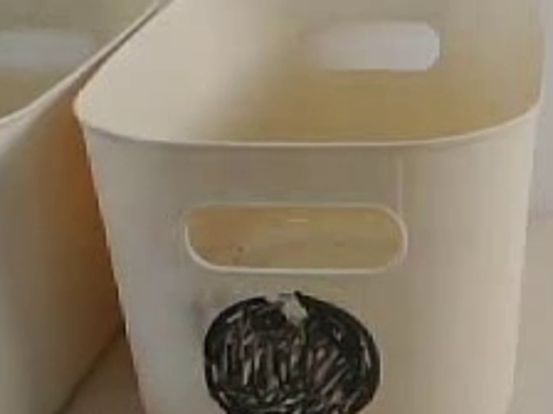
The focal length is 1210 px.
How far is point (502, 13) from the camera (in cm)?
59.4
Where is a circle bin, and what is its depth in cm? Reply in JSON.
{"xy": [280, 324], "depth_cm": 45.2}
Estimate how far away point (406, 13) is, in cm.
62.3
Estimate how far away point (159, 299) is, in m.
0.458
